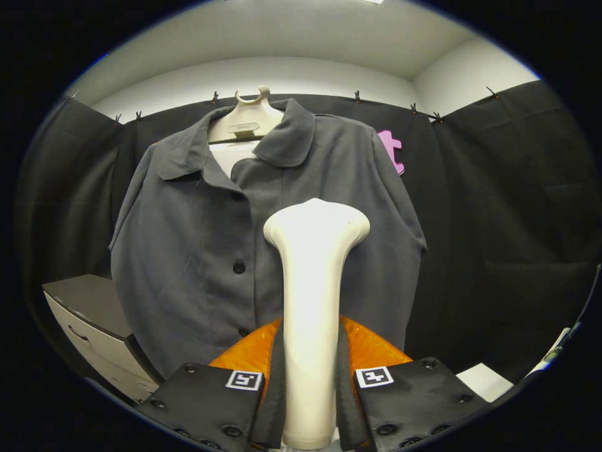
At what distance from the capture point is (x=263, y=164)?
24.7 centimetres

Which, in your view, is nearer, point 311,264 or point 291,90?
point 311,264

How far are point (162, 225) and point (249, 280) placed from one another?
5.96 inches

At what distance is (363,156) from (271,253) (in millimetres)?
192

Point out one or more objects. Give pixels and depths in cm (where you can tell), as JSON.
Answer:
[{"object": "dark grey buttoned shirt", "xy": [197, 244], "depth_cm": 23.1}, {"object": "white sheet", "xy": [486, 380]}, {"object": "garment steamer", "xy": [313, 283], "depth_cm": 12.3}, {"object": "pale hanger", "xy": [246, 119]}]

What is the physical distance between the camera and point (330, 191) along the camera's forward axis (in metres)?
0.250

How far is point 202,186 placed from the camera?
0.241 metres

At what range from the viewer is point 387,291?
20.6 cm

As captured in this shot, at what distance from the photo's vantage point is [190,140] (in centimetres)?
25.0

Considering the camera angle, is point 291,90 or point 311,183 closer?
point 311,183

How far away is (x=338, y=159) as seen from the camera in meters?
0.259

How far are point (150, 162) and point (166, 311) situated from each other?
272 mm

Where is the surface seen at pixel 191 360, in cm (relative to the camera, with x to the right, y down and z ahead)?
(-16.4, 22.1, 20.4)

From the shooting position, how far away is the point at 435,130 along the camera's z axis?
0.918 meters

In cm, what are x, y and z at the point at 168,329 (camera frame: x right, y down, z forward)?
(-19.3, 16.5, 21.2)

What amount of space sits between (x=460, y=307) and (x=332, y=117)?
3.496 feet

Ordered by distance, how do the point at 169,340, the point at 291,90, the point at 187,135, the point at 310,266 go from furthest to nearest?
the point at 291,90 → the point at 187,135 → the point at 169,340 → the point at 310,266

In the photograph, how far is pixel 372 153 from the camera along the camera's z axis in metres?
0.257
